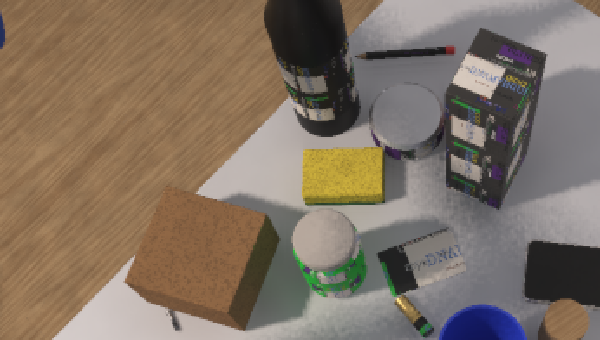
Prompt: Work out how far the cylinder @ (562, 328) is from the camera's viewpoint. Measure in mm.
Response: 787

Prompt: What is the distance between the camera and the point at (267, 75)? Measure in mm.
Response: 1926

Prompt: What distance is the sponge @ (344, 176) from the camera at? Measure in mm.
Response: 940

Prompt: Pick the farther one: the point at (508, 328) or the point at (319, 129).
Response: point at (319, 129)

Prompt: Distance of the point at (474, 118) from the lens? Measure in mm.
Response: 772

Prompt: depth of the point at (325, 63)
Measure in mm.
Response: 860

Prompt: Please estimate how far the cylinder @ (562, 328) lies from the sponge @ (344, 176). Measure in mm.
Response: 293

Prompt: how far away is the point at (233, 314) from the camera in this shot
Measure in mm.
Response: 863

